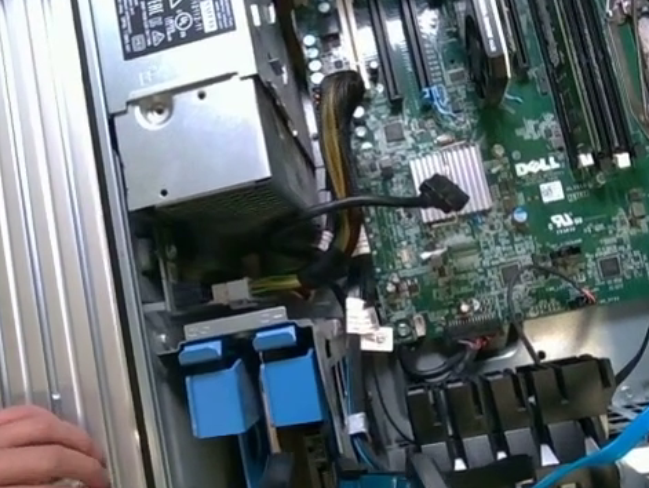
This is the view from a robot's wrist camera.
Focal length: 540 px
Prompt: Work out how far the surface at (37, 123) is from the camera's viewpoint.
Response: 17.0 inches

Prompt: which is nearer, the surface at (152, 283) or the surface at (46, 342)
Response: the surface at (152, 283)

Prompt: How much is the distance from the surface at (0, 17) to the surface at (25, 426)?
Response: 13.1 inches

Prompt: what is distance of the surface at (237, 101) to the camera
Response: 8.9 inches

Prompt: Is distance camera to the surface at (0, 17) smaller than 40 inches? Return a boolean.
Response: true

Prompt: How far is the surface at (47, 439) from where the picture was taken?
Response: 14.0 inches

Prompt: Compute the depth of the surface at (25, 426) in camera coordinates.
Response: 13.7 inches

